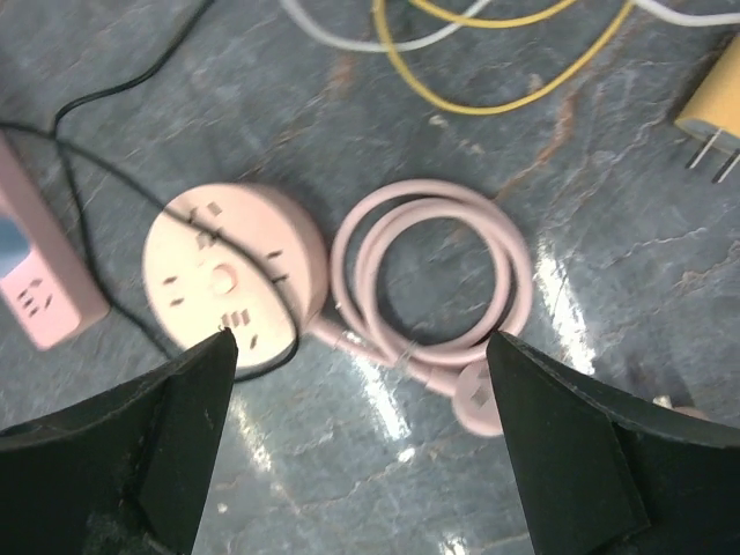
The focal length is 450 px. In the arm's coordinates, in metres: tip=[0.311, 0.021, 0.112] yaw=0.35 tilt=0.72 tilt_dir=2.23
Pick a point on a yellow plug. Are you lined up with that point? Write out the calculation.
Yellow plug: pixel (710, 116)
Spot straight below the gripper: (412, 282)
Gap right in the picture ≈ 0.123 m
Gap up in the picture ≈ 0.078 m
Picture right, in the arm's axes = (cos(yaw), sin(yaw)) = (cos(0.35), sin(0.35)) = (0.939, 0.343)
Picture up, in the arm's axes = (-sin(yaw), cos(yaw)) = (-0.343, 0.939)
Move = gap right × picture right + gap up × picture up = 0.123 × (0.939, 0.343) + 0.078 × (-0.343, 0.939) = (0.089, 0.115) m
New position = tip + move = (0.311, 0.021) + (0.089, 0.115) = (0.400, 0.136) m
Distance to move = √(0.089² + 0.115²) = 0.145 m
Lined up (within 0.02 m)? 0.145 ≥ 0.02, so no
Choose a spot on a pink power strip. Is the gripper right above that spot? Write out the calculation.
Pink power strip: pixel (52, 295)
Spot straight below the gripper: (412, 282)
Gap right in the picture ≈ -0.217 m
Gap up in the picture ≈ -0.013 m
Picture right, in the arm's axes = (cos(yaw), sin(yaw)) = (cos(0.35), sin(0.35)) = (0.939, 0.343)
Picture up, in the arm's axes = (-sin(yaw), cos(yaw)) = (-0.343, 0.939)
Move = gap right × picture right + gap up × picture up = -0.217 × (0.939, 0.343) + (-0.013) × (-0.343, 0.939) = (-0.199, -0.087) m
New position = tip + move = (0.311, 0.021) + (-0.199, -0.087) = (0.112, -0.066) m
Distance to move = √((-0.199)² + (-0.087)²) = 0.217 m
Lined up (within 0.02 m)? 0.217 ≥ 0.02, so no
